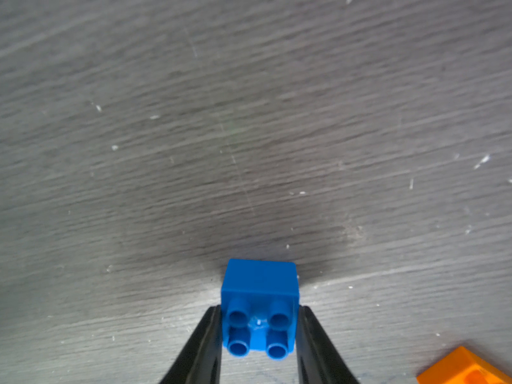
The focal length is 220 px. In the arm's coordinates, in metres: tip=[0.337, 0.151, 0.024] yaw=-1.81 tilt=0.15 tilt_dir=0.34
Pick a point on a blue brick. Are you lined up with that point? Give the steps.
Blue brick: at (260, 290)
Going straight down, the gripper lands at: (267, 315)
Gap right in the image ≈ -0.002 m
Gap up in the image ≈ 0.017 m
Image right, in the arm's axes = (cos(yaw), sin(yaw)) = (cos(-1.81), sin(-1.81)) = (-0.237, -0.972)
Image up, in the arm's axes = (-sin(yaw), cos(yaw)) = (0.972, -0.237)
Move = gap right × image right + gap up × image up = -0.002 × (-0.237, -0.972) + 0.017 × (0.972, -0.237) = (0.017, -0.002) m
New position = tip + move = (0.337, 0.151) + (0.017, -0.002) = (0.354, 0.149) m
Length of the move = √(0.017² + (-0.002)²) = 0.017 m
Lined up (within 0.02 m)? 0.017 < 0.02, so yes
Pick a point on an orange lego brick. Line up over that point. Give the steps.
Orange lego brick: at (460, 368)
Going straight down, the gripper lands at: (267, 315)
Gap right in the image ≈ 0.098 m
Gap up in the image ≈ -0.033 m
Image right, in the arm's axes = (cos(yaw), sin(yaw)) = (cos(-1.81), sin(-1.81)) = (-0.237, -0.972)
Image up, in the arm's axes = (-sin(yaw), cos(yaw)) = (0.972, -0.237)
Move = gap right × image right + gap up × image up = 0.098 × (-0.237, -0.972) + (-0.033) × (0.972, -0.237) = (-0.055, -0.087) m
New position = tip + move = (0.337, 0.151) + (-0.055, -0.087) = (0.282, 0.064) m
Length of the move = √((-0.055)² + (-0.087)²) = 0.103 m
Already lined up (within 0.02 m)? 0.103 ≥ 0.02, so no
